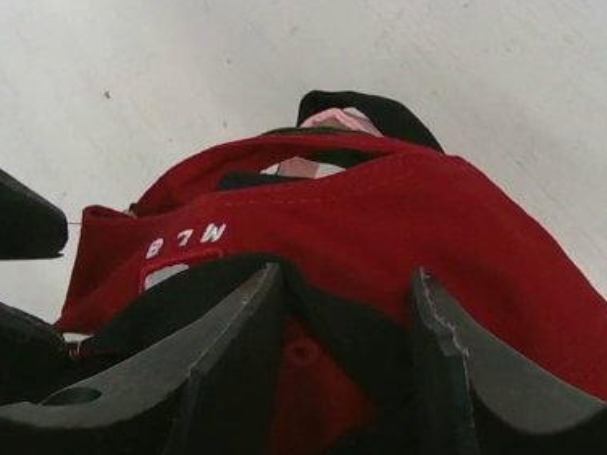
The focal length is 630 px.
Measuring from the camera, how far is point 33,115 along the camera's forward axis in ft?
1.68

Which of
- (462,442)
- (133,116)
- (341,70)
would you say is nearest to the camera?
(462,442)

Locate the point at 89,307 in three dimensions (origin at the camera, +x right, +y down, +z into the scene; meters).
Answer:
(-0.055, 0.021, 0.172)

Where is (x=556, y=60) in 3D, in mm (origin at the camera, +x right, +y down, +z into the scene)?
(153, -101, 366)

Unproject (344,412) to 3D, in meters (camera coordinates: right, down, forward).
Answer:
(0.009, 0.040, 0.137)

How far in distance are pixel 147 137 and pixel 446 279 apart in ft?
1.17

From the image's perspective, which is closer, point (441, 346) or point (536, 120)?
point (441, 346)

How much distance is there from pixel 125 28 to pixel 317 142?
358mm

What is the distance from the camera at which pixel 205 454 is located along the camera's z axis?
0.08 metres

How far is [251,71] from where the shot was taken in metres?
0.44

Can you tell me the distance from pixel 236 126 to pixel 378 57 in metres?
0.11

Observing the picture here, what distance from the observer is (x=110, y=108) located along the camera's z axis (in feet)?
1.59

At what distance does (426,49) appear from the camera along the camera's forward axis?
399 mm

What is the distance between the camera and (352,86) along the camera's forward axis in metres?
0.41

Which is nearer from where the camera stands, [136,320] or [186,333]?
[186,333]

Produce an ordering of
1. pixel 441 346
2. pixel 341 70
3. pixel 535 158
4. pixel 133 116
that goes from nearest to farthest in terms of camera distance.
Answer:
1. pixel 441 346
2. pixel 535 158
3. pixel 341 70
4. pixel 133 116

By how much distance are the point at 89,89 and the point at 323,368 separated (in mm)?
414

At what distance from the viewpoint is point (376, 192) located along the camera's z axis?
15.9 cm

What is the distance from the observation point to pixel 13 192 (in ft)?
0.57

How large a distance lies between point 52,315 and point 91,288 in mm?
308

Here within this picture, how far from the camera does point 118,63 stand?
490 millimetres

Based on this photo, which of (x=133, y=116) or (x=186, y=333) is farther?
(x=133, y=116)

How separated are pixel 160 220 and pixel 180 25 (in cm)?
33.7
